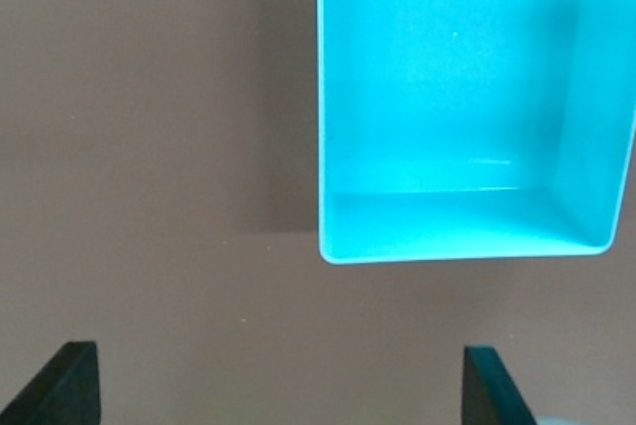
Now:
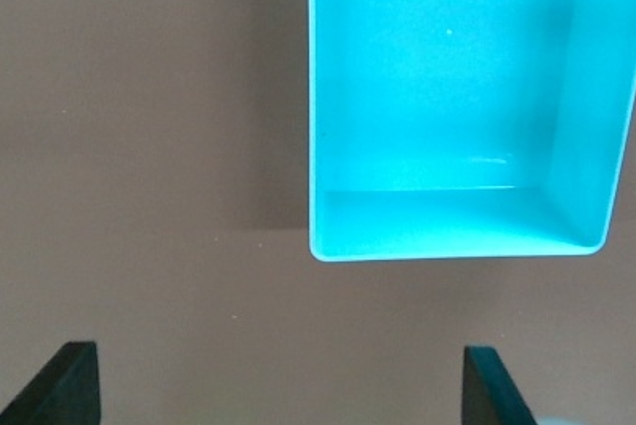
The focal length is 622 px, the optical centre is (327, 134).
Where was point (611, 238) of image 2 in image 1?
[618, 238]
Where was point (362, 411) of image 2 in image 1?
[371, 413]
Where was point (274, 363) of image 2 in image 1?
[283, 366]
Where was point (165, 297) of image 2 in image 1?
[174, 301]
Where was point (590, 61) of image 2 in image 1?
[596, 62]
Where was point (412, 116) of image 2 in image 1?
[419, 118]
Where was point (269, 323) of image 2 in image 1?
[278, 326]
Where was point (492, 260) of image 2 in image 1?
[500, 261]
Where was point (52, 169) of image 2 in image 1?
[61, 174]
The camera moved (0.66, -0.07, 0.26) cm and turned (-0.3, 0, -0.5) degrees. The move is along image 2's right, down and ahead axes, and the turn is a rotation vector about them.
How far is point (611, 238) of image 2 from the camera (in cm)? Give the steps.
In image 1: (618, 238)
Lens distortion: small
Without the rotation = (618, 238) rotated by (0.3, 0, 0.5) degrees = (617, 237)
Disparity in x = 617 − 611 = 6 px, too small to triangulate
Estimated depth ≈ 62.0 cm
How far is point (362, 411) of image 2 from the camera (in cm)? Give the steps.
In image 1: (371, 413)
Lens distortion: small
Without the rotation = (371, 413) rotated by (0.3, 0, 0.5) degrees = (368, 409)
Disparity in x = 368 − 362 = 6 px, too small to triangulate
Estimated depth ≈ 68.6 cm
